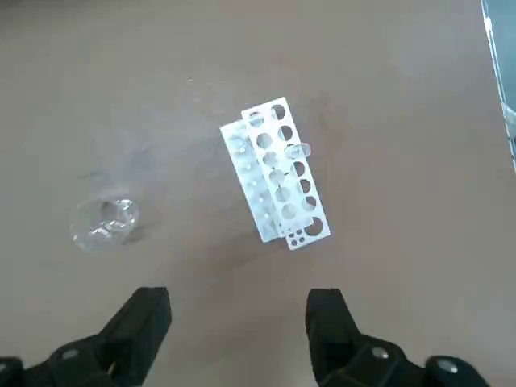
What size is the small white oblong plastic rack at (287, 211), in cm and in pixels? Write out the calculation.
Real size ~ 21.9 cm
Edge pixels: (250, 108), (300, 246)
Apparent size = sqrt((300 - 250)**2 + (246 - 108)**2) = 147 px
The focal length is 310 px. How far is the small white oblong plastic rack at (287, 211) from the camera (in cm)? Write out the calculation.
Distance = focal length * real size / apparent size = 310 * 21.9 / 147 = 46.2 cm
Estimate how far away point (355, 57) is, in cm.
56.6
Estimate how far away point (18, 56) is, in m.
0.480
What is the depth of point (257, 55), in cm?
53.8
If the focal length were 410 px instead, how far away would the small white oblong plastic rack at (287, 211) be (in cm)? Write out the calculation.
Distance = focal length * real size / apparent size = 410 * 21.9 / 147 = 61.1 cm
